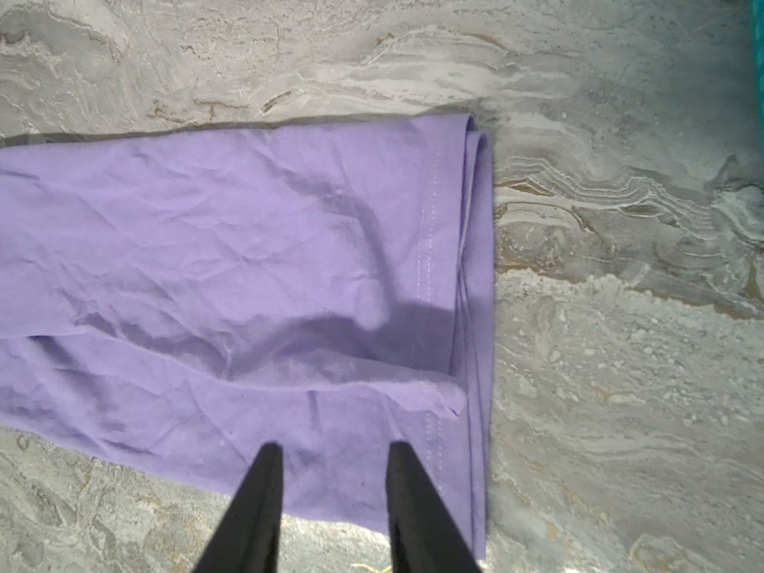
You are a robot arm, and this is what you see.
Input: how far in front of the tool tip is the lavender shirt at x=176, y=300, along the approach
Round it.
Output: 18 centimeters.
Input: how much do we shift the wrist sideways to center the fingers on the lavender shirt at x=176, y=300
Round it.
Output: Left 12 centimeters.
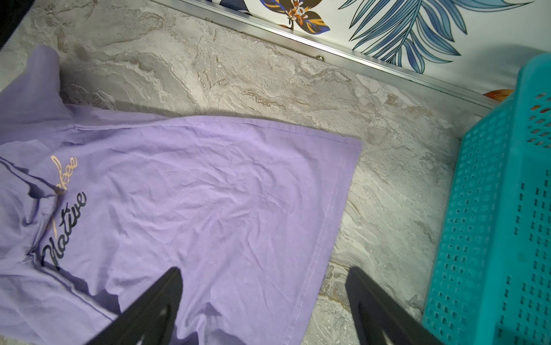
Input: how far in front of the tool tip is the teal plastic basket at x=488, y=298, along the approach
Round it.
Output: 4 centimeters.
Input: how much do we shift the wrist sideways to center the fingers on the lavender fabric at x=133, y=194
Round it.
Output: Left 21 centimeters.
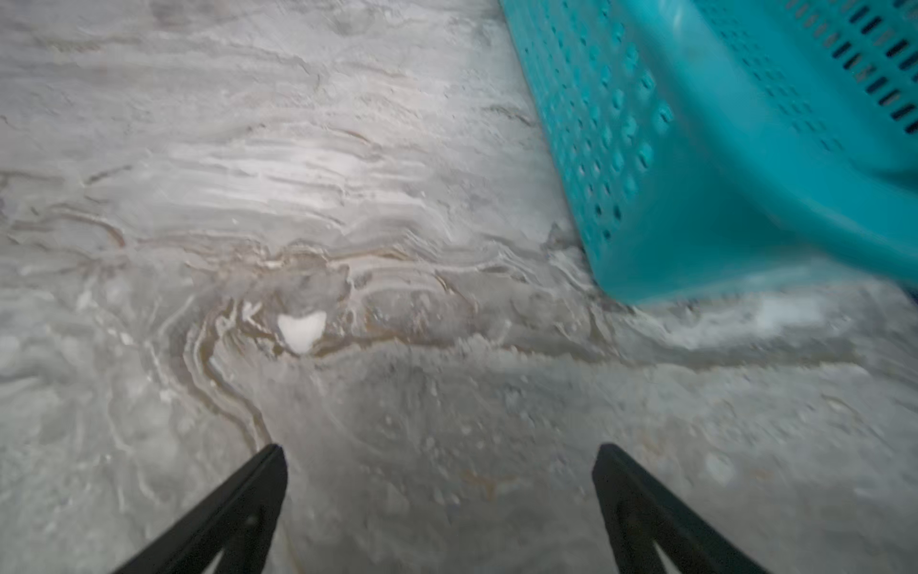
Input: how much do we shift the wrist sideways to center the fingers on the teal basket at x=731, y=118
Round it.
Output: Right 5 centimeters.
